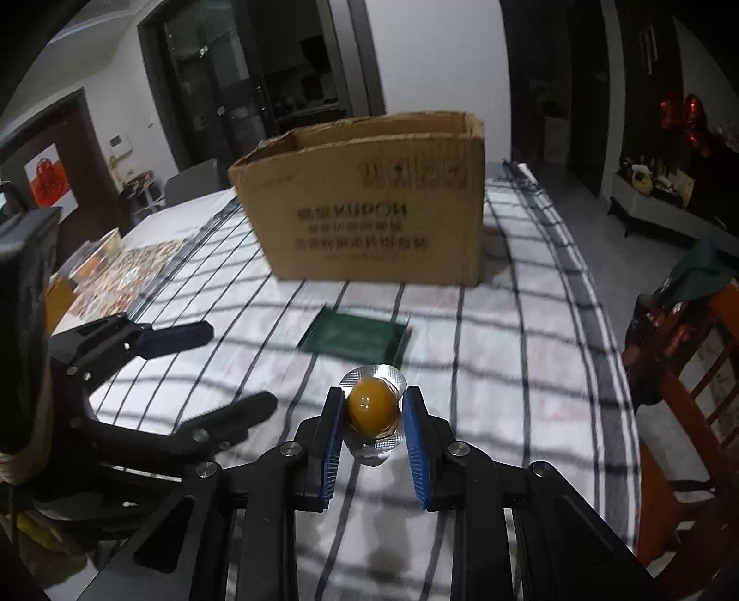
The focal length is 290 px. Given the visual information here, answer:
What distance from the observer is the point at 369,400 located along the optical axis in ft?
0.390

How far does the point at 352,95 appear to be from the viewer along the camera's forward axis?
121.3 cm

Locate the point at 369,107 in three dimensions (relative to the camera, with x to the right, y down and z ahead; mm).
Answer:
(-24, -1070, 1154)

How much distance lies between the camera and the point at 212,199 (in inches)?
28.08

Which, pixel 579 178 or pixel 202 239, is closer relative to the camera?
pixel 202 239

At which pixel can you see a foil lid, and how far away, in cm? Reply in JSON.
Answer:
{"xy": [372, 451], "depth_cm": 12.4}

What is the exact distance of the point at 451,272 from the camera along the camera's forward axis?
10.28 inches

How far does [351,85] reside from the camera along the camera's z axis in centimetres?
116.0

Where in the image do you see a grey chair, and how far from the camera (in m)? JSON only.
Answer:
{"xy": [191, 183], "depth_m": 0.804}

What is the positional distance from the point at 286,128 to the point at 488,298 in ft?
12.161

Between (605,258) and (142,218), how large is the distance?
3.321 m

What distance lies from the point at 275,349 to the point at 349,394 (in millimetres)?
156

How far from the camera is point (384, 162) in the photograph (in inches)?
7.54

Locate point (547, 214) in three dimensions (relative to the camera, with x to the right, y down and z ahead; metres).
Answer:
(0.260, -0.156, 0.351)

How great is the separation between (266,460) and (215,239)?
52.7cm

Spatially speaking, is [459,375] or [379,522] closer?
[379,522]

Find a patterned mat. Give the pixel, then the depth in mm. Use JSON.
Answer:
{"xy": [134, 273], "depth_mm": 497}

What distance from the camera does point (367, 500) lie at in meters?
0.156

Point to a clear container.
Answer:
(99,249)

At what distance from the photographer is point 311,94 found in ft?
9.196

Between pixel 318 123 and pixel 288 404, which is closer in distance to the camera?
pixel 288 404
